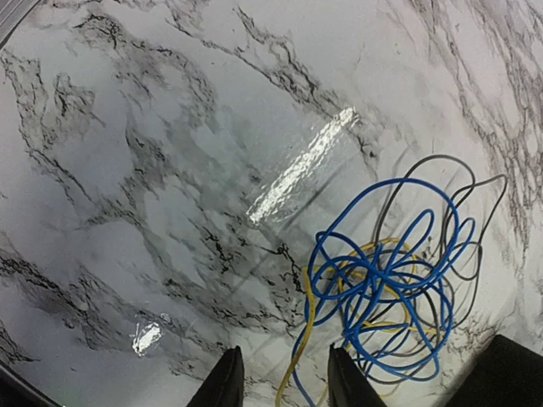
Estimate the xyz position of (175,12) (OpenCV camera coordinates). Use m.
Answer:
(-0.045, -0.089, 0.117)

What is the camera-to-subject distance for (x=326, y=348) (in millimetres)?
155

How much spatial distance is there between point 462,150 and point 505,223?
80 mm

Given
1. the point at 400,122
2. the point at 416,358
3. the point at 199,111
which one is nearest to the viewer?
the point at 199,111

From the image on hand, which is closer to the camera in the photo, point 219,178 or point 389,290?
point 219,178

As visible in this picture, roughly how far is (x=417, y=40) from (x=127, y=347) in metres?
0.234

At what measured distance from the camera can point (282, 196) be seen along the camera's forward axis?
0.457 ft

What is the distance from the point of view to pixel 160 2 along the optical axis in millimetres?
114

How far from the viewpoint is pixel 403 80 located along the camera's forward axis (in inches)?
5.83

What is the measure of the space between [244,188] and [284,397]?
0.124 metres

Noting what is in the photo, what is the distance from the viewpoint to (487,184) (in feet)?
0.569

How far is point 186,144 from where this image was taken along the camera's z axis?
127 mm

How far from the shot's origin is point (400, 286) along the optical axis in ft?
0.509

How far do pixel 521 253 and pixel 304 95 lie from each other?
0.749ft

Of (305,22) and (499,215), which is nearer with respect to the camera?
(305,22)

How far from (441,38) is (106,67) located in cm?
19.2

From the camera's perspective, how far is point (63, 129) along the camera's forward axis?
0.112m

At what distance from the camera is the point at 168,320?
133 millimetres

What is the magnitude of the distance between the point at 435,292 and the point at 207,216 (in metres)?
0.150

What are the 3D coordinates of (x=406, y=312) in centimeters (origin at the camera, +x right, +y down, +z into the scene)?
(8.4, 6.8, 16.7)

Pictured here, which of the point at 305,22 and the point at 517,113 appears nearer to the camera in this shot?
the point at 305,22

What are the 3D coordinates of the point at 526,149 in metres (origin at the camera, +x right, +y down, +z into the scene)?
(0.209, -0.045, 0.184)

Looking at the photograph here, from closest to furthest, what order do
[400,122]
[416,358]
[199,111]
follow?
[199,111], [400,122], [416,358]
